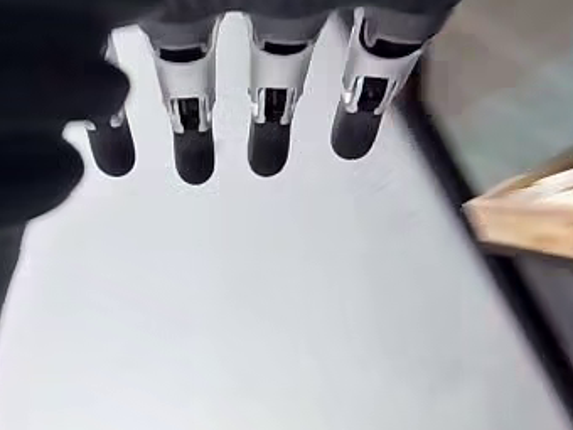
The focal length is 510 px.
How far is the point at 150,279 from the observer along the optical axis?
0.750 m

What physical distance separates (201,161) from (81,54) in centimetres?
13.2

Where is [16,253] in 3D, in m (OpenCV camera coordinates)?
(-0.036, 0.005, 0.062)

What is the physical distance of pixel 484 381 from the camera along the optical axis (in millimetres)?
859

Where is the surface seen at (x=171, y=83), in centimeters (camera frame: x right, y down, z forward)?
(-3.6, -4.2, 15.9)

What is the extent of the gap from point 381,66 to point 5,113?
0.113 metres

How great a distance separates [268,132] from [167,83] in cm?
4.4

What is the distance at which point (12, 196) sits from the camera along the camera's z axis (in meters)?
0.056

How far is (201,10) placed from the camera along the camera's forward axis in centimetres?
8.2

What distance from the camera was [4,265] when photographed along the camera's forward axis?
2.36 inches

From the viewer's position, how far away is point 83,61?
5.8 centimetres

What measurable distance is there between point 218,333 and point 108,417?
21.0 cm

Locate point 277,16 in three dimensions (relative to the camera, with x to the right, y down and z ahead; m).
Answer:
(-0.002, -0.032, 0.086)

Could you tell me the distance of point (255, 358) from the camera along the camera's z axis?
77.8 centimetres

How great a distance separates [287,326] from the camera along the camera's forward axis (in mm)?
793

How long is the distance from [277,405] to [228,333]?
5.25 inches

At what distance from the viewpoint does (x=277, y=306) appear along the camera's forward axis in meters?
0.792
